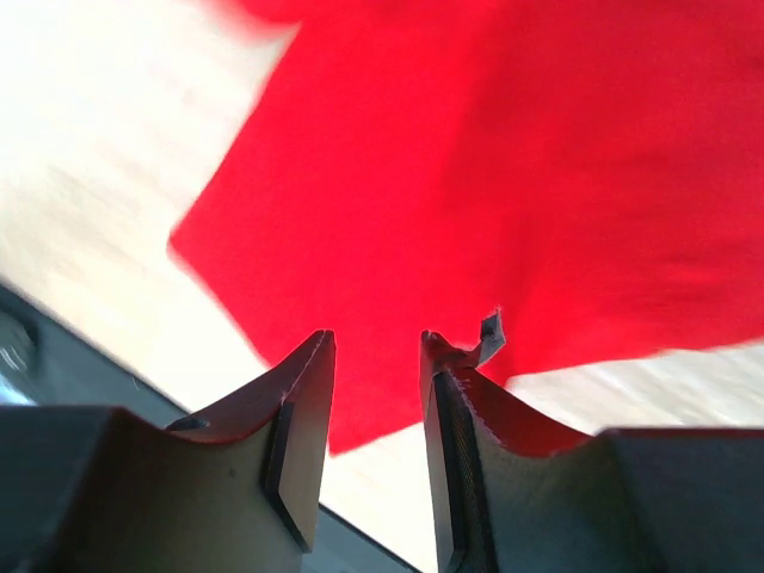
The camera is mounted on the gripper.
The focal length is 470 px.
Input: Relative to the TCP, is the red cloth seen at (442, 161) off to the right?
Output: yes
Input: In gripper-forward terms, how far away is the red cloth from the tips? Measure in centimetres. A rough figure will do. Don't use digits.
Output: eight centimetres
